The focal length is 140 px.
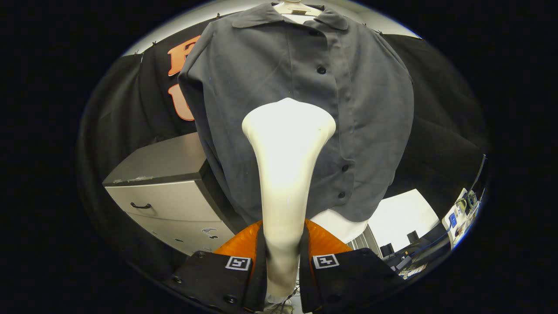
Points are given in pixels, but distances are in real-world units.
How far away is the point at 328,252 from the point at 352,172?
0.736 feet

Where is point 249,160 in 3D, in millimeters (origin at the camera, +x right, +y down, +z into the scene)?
(-58, -4, 247)

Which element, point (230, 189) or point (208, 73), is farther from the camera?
point (230, 189)

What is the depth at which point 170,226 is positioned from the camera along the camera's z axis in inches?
12.96

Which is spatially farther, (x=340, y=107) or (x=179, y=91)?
(x=179, y=91)

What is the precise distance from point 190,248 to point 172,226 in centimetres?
26.2

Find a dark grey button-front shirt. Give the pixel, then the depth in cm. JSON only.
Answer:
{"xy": [261, 78], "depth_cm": 18.2}

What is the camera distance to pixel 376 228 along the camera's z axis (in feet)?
1.779

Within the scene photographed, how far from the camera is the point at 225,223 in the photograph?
0.310 metres

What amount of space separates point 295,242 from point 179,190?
0.876 ft

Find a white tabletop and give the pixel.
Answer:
[403, 213]

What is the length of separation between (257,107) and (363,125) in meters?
0.190

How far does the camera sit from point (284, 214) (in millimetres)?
107

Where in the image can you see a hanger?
(297,8)

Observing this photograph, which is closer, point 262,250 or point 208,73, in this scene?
point 262,250

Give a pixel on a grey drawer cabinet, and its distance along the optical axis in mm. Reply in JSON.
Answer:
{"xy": [170, 192], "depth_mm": 240}

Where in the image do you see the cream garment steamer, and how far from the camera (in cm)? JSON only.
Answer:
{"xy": [286, 175], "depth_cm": 11.4}

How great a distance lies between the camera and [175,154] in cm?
31.3

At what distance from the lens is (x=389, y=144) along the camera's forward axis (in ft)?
0.790

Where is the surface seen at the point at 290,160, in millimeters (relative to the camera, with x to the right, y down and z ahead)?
(7, -2, 116)

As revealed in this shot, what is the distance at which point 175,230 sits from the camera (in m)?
0.350

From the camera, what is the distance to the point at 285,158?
0.117 meters
